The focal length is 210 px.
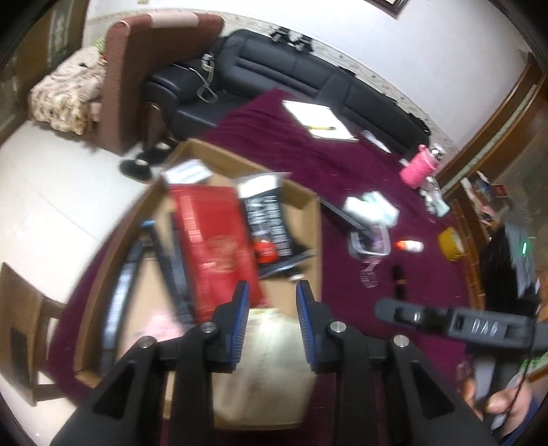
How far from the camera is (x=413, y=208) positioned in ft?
1.782

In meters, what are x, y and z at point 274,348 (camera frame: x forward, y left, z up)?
(0.144, -0.001, -0.090)

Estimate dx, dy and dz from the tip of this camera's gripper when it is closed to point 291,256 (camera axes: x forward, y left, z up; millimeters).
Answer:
(100, -20, 7)

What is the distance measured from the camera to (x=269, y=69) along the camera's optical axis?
45.02 inches

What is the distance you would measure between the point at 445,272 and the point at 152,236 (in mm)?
689

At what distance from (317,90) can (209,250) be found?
4.826ft

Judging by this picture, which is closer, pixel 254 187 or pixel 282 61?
pixel 254 187

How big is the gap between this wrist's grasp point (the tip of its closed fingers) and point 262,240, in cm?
10.0

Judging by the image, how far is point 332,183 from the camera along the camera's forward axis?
0.419 metres

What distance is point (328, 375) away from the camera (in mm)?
211

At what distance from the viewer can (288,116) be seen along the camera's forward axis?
51.1cm

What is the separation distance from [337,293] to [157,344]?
0.262 metres

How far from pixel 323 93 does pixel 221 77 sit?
28.22 inches

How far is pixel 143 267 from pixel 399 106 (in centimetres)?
190.6

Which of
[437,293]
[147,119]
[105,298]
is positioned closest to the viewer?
[105,298]

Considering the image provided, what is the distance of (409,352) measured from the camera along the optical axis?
55 mm

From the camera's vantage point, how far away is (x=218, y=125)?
37.5cm

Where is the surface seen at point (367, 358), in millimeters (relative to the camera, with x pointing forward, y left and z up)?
(56, -31, -43)

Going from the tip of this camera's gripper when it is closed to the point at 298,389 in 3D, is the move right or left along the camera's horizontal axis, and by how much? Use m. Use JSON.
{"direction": "right", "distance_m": 0.022}

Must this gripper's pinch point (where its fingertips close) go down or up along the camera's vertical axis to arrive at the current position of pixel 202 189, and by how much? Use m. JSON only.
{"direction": "up", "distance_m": 0.081}

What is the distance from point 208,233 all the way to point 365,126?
5.057 feet

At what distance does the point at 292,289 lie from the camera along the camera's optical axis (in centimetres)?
25.5

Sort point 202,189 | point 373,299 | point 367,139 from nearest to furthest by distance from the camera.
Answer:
point 202,189 < point 373,299 < point 367,139

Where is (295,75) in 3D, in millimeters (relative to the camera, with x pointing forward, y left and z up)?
(1153, -147, 1064)

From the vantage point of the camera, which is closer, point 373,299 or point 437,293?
point 373,299

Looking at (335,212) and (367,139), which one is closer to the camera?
(335,212)

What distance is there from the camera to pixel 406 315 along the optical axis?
144mm
